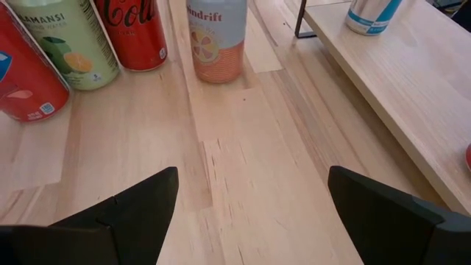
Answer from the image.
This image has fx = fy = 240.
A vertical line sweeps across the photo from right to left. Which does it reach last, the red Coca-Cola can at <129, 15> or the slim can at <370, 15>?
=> the red Coca-Cola can
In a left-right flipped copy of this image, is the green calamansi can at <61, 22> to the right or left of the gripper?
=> right
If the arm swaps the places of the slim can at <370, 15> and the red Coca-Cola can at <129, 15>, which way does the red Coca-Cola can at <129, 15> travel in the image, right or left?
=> right
